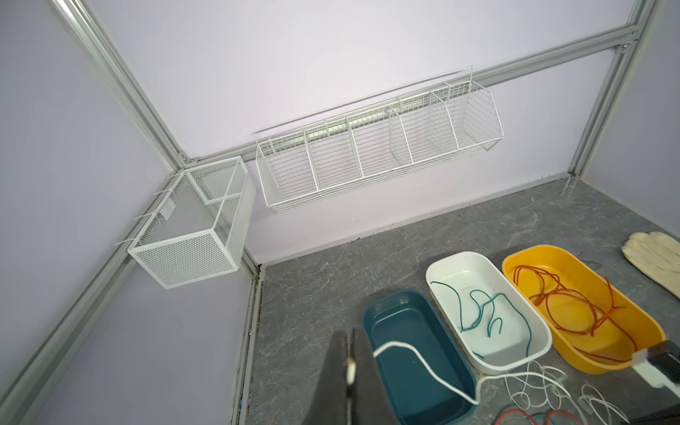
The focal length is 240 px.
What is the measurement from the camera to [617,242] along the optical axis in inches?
24.37

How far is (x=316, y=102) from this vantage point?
590mm

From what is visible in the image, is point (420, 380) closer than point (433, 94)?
Yes

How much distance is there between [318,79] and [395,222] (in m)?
0.502

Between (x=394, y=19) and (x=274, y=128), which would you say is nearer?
(x=394, y=19)

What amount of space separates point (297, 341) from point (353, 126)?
1.780ft

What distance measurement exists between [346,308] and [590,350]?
1.686 feet

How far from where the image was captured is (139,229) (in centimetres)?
43.1

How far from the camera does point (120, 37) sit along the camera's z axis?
1.522 ft

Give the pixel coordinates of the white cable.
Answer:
(399,344)

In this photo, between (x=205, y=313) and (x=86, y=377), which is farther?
(x=205, y=313)

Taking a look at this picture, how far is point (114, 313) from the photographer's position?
0.369 m

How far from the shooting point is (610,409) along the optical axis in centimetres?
41.0

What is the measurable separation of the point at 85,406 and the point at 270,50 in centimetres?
62.0

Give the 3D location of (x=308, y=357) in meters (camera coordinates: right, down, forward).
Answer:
(-0.088, 0.340, 0.584)

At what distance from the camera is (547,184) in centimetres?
81.8

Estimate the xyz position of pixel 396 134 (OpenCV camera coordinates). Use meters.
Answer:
(0.145, -0.196, 0.669)

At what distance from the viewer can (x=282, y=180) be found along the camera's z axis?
69.4 cm
